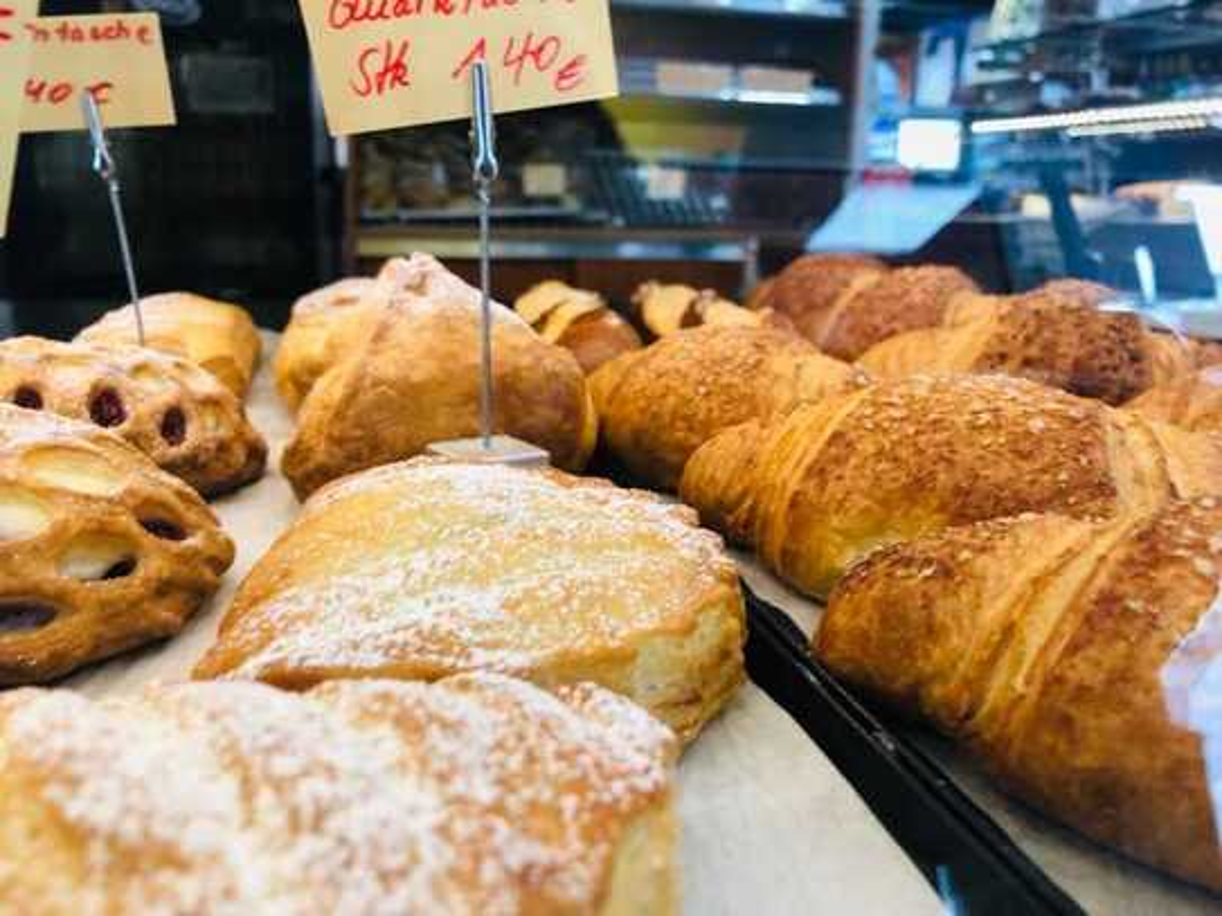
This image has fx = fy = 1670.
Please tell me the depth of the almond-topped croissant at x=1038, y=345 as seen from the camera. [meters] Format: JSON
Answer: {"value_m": 0.571}
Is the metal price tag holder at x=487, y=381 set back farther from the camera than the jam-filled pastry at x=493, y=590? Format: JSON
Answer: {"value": true}
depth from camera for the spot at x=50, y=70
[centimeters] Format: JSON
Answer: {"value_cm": 55.4}
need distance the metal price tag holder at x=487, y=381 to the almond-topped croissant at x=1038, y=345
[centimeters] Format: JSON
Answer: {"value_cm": 19.2}
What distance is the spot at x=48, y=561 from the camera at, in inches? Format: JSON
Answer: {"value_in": 17.2}
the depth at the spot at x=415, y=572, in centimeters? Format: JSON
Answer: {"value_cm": 40.6}
